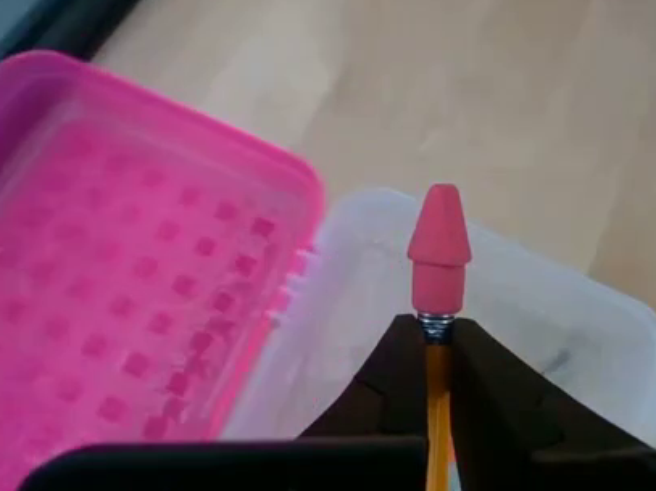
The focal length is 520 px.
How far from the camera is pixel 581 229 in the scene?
0.23 meters

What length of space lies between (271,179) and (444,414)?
16.5 centimetres

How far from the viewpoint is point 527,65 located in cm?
26.3

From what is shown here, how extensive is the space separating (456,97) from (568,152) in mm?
62

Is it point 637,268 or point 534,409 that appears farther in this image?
point 637,268

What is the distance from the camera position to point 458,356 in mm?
84

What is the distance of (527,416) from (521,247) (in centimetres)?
18.0

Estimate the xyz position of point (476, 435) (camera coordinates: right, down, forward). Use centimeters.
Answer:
(2.2, 2.8, 7.4)

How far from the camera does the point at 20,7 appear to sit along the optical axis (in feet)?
0.88

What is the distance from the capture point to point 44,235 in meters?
0.23

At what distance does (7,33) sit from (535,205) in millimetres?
257

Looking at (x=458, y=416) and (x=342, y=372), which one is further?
(x=342, y=372)

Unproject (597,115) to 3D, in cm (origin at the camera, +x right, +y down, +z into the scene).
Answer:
(13.8, -6.7, 25.2)

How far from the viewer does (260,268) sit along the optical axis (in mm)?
223

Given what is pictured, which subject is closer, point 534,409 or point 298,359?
point 534,409

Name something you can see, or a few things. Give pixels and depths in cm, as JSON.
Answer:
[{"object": "pink eraser", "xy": [437, 248], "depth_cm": 9.5}]

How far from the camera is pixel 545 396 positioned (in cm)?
6.6

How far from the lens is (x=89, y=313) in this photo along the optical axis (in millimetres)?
218
